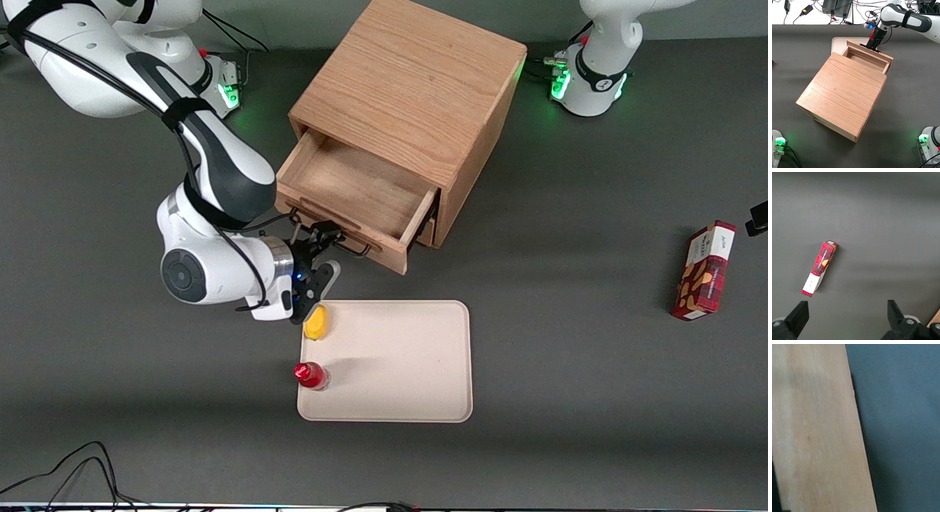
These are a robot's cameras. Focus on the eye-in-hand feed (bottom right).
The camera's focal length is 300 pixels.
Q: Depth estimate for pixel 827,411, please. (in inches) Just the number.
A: 8.8
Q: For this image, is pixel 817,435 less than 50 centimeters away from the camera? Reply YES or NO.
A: YES.
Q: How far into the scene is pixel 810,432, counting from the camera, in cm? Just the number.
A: 21.0
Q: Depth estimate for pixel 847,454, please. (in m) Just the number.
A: 0.227
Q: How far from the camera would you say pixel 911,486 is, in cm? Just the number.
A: 39.7
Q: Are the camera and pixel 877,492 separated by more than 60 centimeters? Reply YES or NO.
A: NO.
